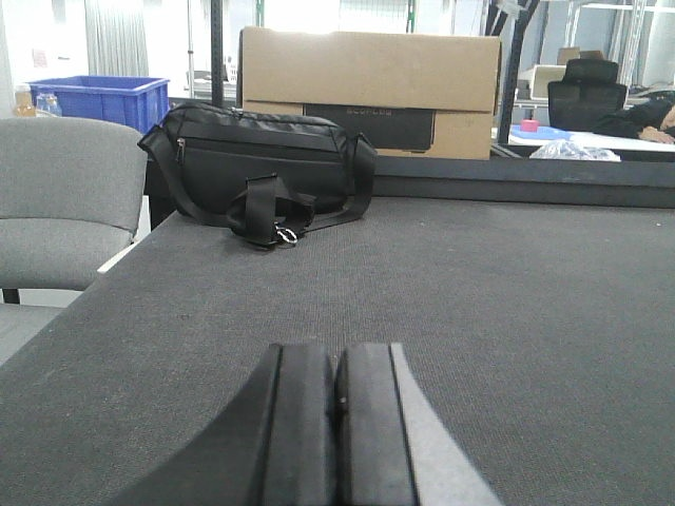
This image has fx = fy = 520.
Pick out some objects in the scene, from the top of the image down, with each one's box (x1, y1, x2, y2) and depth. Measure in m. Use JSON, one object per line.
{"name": "large cardboard box", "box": [238, 27, 500, 158], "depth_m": 0.896}
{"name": "blue plastic crate", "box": [30, 76, 169, 133], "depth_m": 1.406}
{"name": "plastic bottle", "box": [36, 93, 47, 117], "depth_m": 1.350}
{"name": "plastic bottle", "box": [45, 94, 62, 117], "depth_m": 1.360}
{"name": "black sling bag", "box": [138, 103, 377, 247], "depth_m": 0.688}
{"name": "gray chair", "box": [0, 118, 147, 364], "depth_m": 1.151}

